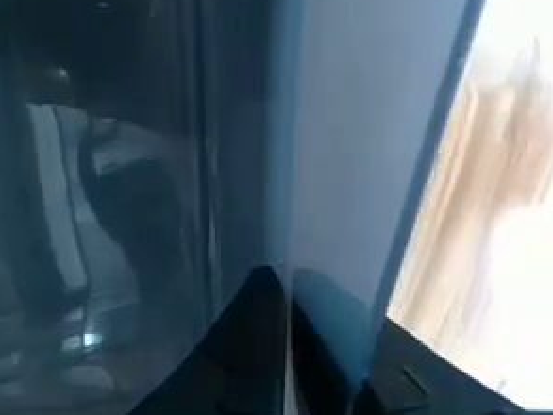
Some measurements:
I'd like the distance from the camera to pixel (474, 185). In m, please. 0.245 m
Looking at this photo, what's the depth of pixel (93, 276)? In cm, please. 20.2 cm
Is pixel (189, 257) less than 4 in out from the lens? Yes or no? no
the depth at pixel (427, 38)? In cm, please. 20.0 cm
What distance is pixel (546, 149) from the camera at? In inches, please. 9.8 in
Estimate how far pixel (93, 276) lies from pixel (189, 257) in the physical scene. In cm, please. 3.3 cm
